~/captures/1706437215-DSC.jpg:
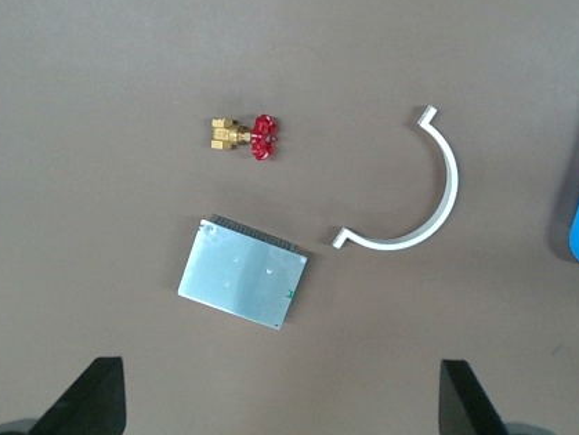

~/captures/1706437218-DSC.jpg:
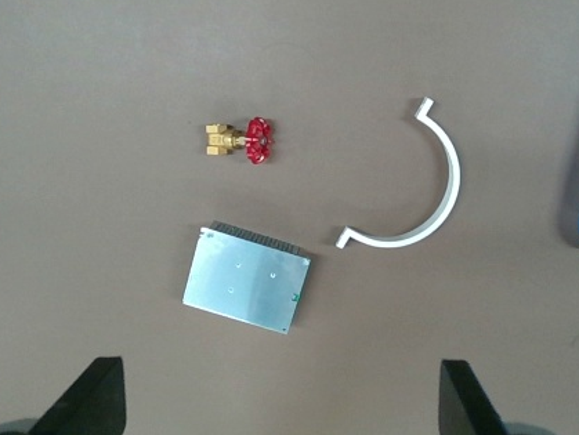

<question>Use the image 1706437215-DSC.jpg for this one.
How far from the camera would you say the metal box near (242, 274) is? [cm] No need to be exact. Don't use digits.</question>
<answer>sixty-four centimetres</answer>
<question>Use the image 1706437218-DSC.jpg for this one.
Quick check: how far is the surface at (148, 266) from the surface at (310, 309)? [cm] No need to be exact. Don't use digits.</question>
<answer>twenty-one centimetres</answer>
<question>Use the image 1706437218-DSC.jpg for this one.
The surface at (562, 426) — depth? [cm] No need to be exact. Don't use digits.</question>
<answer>sixty-eight centimetres</answer>
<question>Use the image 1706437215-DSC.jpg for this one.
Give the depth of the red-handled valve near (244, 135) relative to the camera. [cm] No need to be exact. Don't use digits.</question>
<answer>sixty-one centimetres</answer>
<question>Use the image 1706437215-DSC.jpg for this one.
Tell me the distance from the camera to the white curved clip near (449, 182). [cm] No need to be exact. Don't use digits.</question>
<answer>sixty-one centimetres</answer>
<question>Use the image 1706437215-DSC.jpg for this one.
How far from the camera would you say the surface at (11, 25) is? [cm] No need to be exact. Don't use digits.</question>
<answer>sixty-two centimetres</answer>
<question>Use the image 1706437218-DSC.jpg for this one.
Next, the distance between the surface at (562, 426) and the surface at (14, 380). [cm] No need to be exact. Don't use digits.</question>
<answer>seventy-one centimetres</answer>
